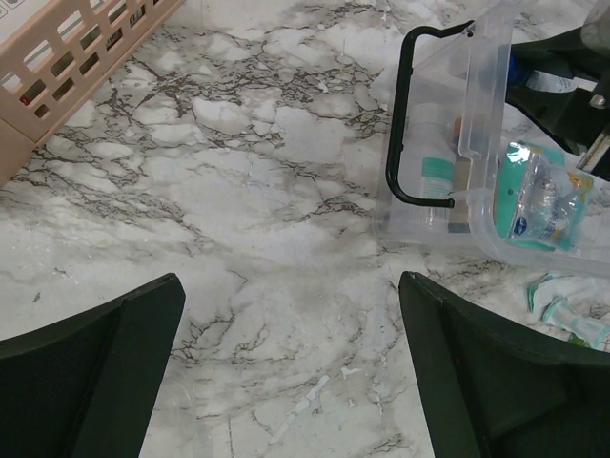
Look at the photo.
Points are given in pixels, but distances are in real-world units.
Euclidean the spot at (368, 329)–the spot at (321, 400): 65 millimeters
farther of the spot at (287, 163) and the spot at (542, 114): the spot at (287, 163)
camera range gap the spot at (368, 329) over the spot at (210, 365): 42 millimeters
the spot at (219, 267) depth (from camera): 261 millimeters
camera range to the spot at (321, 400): 286 millimeters
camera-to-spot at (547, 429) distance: 62 millimeters
